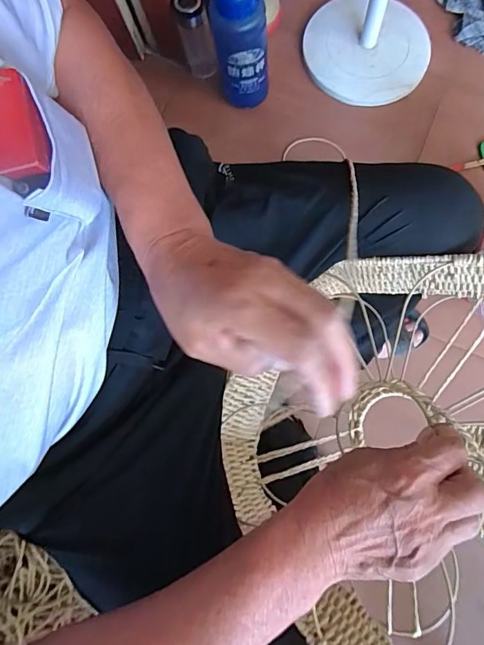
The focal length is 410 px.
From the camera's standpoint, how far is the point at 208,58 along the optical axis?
0.916m

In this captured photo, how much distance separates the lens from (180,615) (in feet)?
1.028

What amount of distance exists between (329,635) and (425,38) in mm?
1066

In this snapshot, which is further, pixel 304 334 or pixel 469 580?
pixel 469 580

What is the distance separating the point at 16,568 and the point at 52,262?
0.716 metres

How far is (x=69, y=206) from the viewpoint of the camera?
275 millimetres

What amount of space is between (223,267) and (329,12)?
3.022 feet

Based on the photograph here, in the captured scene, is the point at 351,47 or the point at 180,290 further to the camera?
the point at 351,47

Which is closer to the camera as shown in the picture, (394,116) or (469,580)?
(469,580)

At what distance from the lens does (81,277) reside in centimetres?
32.7

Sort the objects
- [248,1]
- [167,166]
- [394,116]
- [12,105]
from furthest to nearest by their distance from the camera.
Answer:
[394,116]
[248,1]
[167,166]
[12,105]

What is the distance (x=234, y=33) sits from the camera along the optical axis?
0.667 meters

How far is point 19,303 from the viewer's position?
286mm

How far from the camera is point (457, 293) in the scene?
45.3 centimetres

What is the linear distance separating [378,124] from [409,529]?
2.791ft

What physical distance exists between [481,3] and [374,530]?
1155 millimetres

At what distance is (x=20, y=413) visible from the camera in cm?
31.6

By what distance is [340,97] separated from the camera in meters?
0.871

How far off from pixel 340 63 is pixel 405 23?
0.182 m

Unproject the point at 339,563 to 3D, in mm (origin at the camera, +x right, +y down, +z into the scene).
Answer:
(74, 167, 323)

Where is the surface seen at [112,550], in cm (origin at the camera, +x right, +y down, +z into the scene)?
(-11.2, 19.6, 42.5)

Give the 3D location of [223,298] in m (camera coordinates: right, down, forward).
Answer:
(-0.009, -0.019, 0.253)

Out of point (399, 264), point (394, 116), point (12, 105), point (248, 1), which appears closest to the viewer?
point (12, 105)
